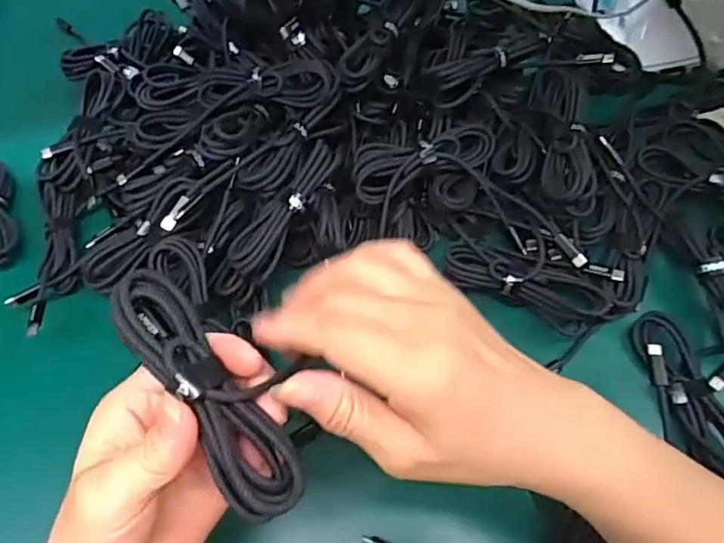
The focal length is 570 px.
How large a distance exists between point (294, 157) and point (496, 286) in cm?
17.0

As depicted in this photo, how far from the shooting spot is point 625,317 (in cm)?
41.1

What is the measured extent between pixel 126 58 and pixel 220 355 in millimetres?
390

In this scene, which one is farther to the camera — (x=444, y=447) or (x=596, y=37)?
(x=596, y=37)

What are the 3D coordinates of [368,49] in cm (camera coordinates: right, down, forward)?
(0.5, -17.4, 43.6)

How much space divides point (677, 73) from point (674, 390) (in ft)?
0.970

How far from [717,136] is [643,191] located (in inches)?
3.17

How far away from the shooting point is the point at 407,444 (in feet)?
0.721

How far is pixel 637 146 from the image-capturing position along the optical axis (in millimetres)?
450

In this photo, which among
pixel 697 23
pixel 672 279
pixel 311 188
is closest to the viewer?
pixel 311 188

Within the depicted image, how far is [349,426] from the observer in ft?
0.737

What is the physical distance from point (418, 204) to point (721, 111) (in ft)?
0.960

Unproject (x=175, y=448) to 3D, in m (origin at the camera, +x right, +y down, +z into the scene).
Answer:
(-0.071, 0.067, 0.216)

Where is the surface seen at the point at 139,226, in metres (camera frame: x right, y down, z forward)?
(-0.165, -0.033, 0.409)

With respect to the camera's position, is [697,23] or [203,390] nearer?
[203,390]

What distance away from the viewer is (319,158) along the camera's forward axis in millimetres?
388

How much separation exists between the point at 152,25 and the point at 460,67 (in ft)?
0.957

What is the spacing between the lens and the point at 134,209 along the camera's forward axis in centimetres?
40.8

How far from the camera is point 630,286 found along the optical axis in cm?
41.3

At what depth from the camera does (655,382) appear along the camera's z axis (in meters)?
0.358

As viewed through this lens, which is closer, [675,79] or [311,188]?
[311,188]

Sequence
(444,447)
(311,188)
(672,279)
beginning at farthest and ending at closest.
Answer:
(672,279) > (311,188) > (444,447)

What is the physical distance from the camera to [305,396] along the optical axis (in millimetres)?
223
